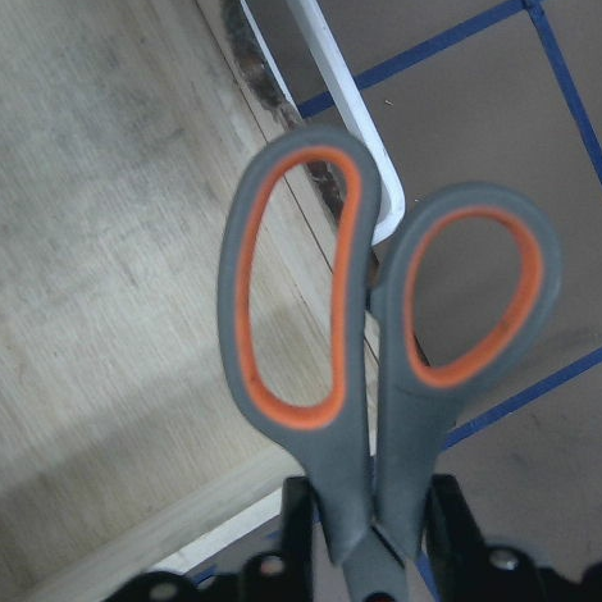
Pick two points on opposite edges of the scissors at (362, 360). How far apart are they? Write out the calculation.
Actual size ≈ 6.4 cm
Opposite edges: (219, 289), (460, 409)
Apparent size = sqrt((460 - 219)^2 + (409 - 289)^2) = 269 px
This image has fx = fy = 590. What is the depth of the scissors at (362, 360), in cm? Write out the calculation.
Distance from the camera = focal length * actual size / apparent size = 590 * 6.4 / 269 = 14.0 cm
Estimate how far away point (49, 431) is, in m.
0.26
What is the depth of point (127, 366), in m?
0.27
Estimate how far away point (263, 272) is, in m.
0.28
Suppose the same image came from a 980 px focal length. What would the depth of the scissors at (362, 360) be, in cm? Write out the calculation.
Distance from the camera = focal length * actual size / apparent size = 980 * 6.4 / 269 = 23.3 cm
